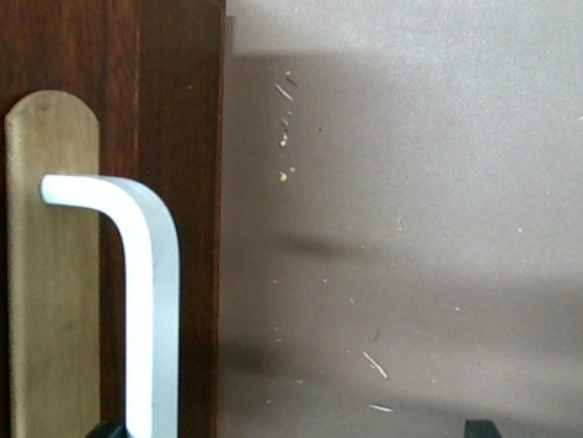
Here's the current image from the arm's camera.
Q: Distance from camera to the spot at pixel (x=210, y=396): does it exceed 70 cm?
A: No
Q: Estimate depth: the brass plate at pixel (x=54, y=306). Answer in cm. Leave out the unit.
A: 16.5
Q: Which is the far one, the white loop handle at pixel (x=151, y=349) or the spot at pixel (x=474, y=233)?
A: spot at pixel (x=474, y=233)
